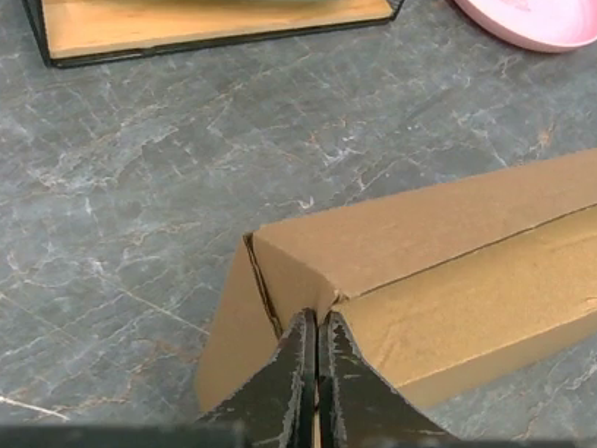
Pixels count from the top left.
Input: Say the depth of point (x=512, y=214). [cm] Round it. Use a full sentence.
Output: Seen from the camera, point (x=512, y=214) lies at a depth of 19 centimetres.
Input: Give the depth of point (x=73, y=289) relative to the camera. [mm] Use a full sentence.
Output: The estimated depth of point (x=73, y=289) from the camera is 339 millimetres.
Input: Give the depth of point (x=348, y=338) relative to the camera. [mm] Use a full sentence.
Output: From the lens, point (x=348, y=338) is about 128 millimetres away.
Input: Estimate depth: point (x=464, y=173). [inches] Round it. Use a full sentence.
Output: Point (x=464, y=173) sits 18 inches from the camera.
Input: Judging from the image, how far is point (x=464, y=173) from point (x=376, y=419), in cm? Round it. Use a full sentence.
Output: The Euclidean distance from point (x=464, y=173) to point (x=376, y=419) measures 40 centimetres.
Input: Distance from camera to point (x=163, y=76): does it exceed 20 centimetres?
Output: yes
